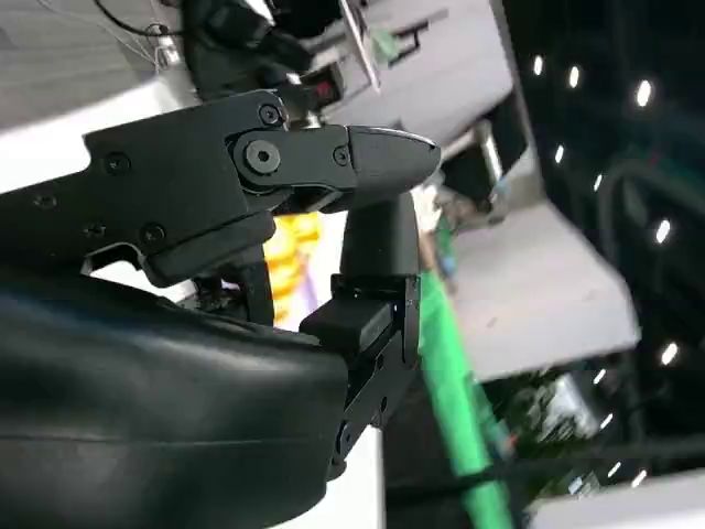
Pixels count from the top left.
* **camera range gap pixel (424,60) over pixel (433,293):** 1.56 m
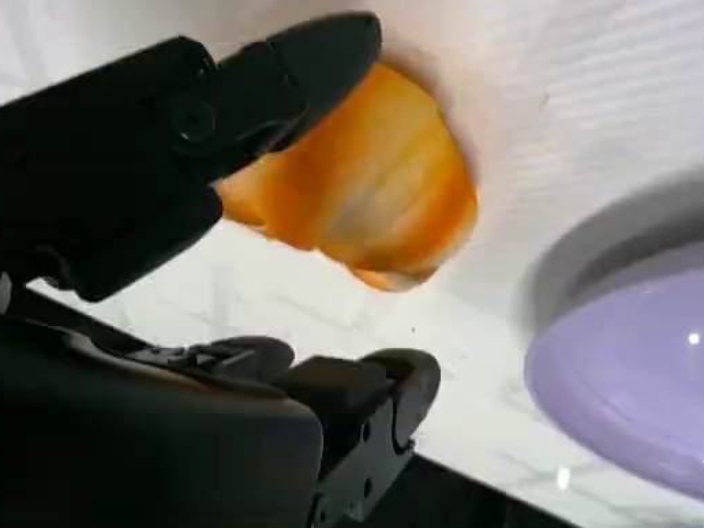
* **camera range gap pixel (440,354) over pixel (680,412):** 0.06 m
